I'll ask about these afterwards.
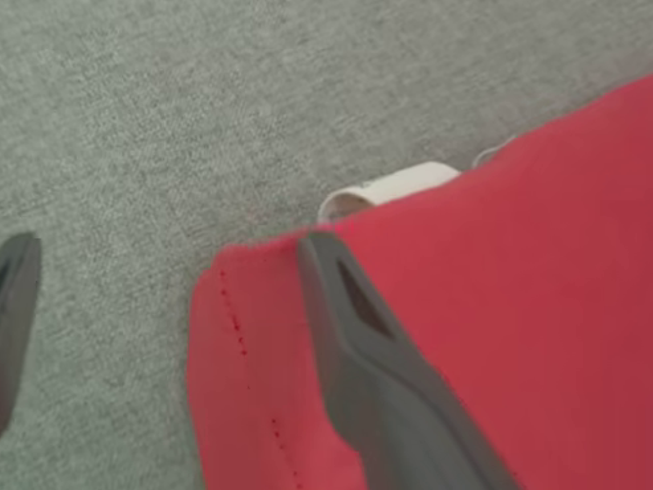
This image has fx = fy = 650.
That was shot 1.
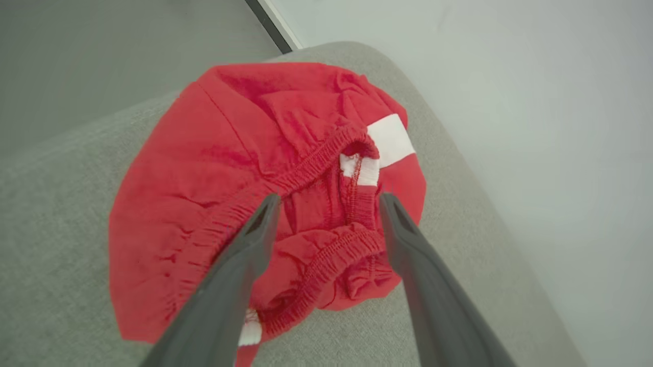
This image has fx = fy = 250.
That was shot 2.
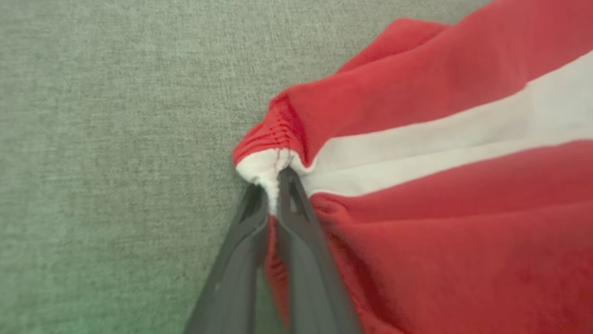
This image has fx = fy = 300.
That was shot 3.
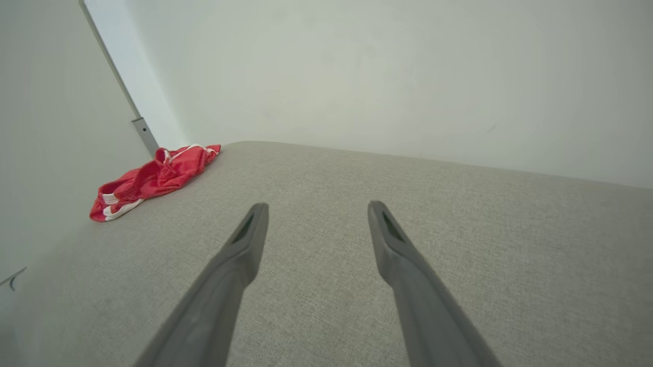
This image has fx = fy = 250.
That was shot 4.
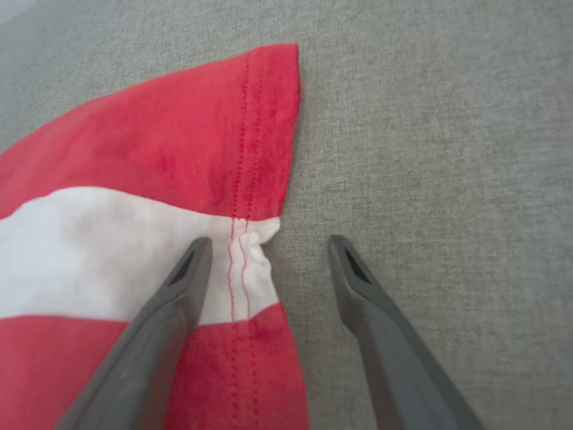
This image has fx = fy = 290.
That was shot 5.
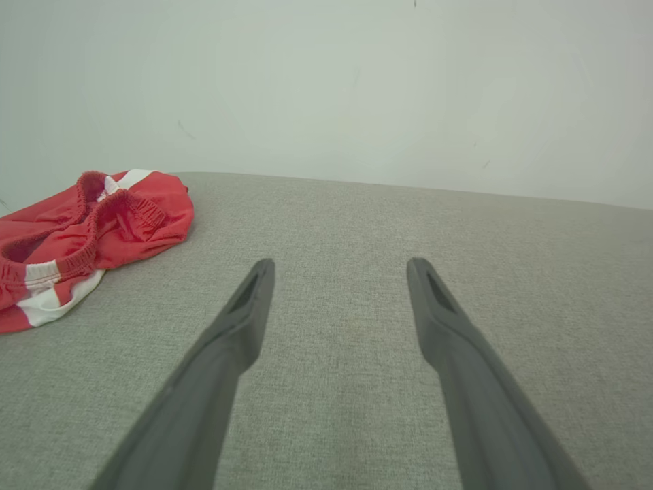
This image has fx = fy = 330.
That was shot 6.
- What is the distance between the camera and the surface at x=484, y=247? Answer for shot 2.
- 30.9 cm
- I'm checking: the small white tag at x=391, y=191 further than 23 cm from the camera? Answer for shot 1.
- No
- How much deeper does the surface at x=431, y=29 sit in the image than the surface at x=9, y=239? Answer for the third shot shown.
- 5.9 cm
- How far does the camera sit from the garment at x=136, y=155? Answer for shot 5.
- 11.0 cm
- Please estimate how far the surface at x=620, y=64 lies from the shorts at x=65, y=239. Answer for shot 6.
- 81.6 cm
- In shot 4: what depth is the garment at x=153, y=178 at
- 42.4 cm
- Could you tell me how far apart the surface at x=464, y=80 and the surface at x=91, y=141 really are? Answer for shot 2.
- 46.2 cm
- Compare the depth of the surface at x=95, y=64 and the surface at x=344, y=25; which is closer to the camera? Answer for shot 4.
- The surface at x=344, y=25
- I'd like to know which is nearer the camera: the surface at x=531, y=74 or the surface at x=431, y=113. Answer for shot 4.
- The surface at x=531, y=74
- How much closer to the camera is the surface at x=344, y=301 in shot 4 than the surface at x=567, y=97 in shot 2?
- 12.4 cm
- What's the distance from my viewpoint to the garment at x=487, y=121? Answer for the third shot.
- 12.3 cm
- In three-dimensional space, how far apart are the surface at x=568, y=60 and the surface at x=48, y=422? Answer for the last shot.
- 78.5 cm
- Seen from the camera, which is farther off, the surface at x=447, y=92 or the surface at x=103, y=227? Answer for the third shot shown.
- The surface at x=447, y=92
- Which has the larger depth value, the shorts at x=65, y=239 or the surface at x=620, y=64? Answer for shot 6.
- The surface at x=620, y=64
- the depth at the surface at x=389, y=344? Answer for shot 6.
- 21.8 cm
